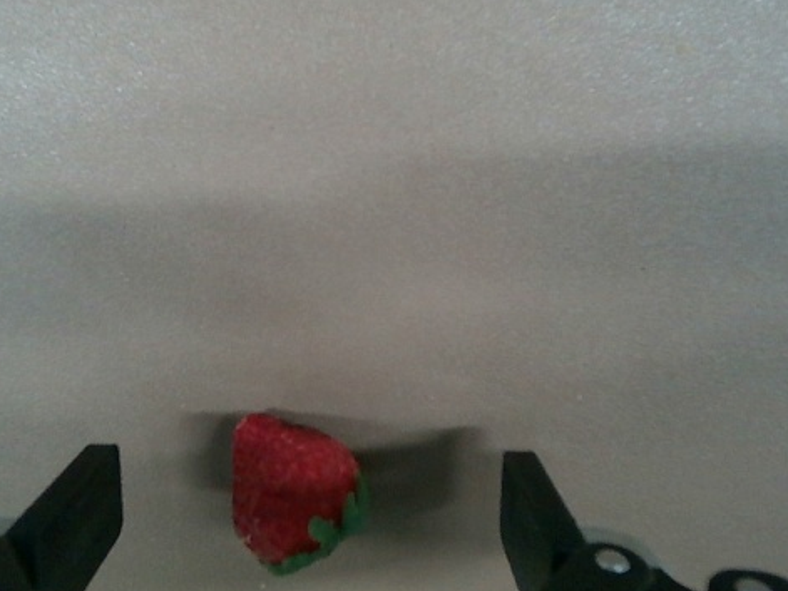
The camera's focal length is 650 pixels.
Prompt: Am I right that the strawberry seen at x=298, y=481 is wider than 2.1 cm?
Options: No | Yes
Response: Yes

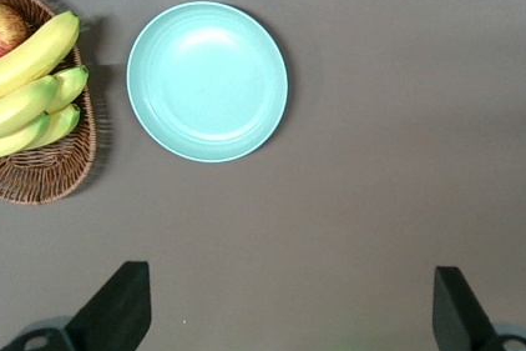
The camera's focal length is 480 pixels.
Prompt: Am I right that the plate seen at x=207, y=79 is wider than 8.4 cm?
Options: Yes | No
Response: Yes

